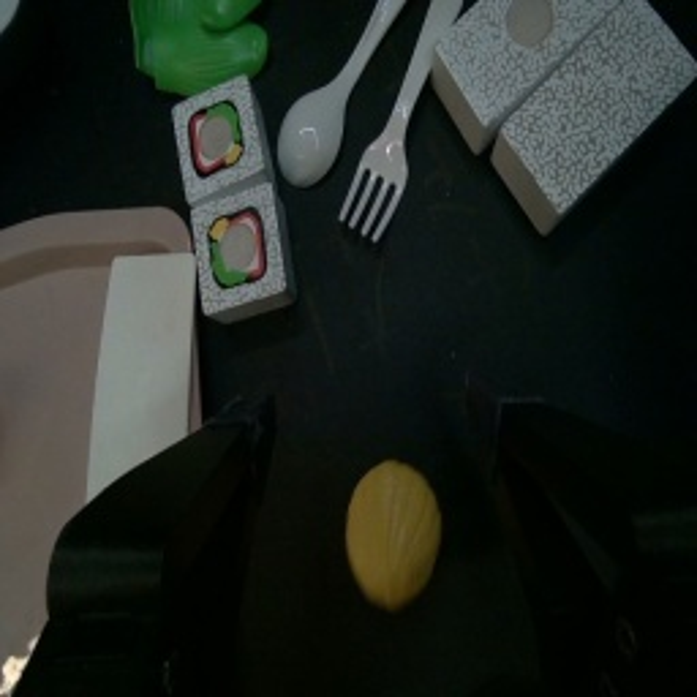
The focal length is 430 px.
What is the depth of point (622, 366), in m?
0.165
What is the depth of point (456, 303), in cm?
17.7
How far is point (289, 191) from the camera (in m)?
0.192
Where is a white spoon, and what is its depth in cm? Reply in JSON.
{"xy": [311, 134], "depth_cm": 18.7}
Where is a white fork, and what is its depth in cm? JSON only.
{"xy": [382, 161], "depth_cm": 18.3}
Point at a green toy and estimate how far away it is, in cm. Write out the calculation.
Position in the image: (186, 47)
Edges: (134, 47), (268, 47)
Apparent span = 268 - 134 = 134 px
Physical span ≈ 6.1 cm
Distance from the camera = focal length × physical span / apparent span = 430 × 6.1 / 134 = 19.6 cm
